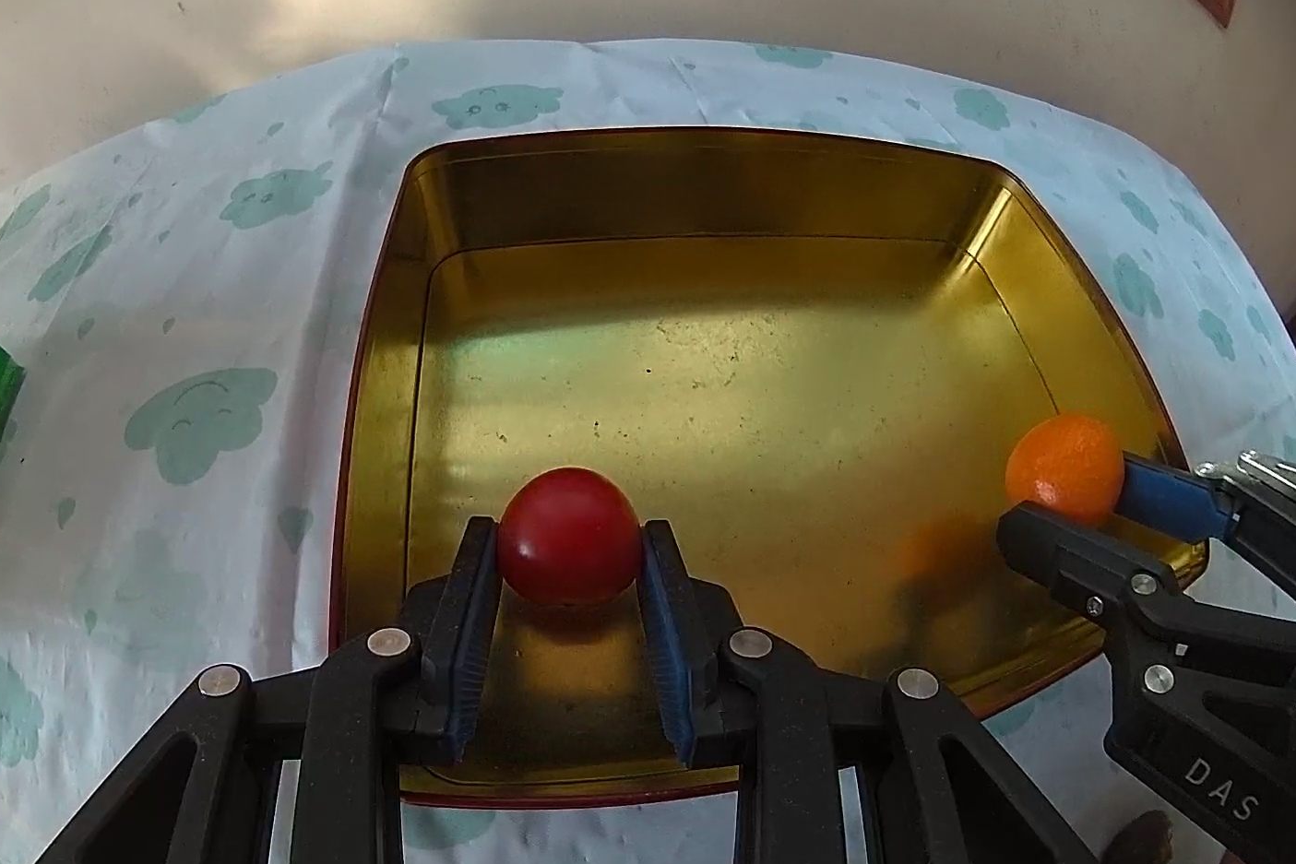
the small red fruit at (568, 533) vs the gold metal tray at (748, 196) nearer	The small red fruit
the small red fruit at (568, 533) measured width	3 cm
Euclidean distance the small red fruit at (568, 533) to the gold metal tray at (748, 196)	15 cm
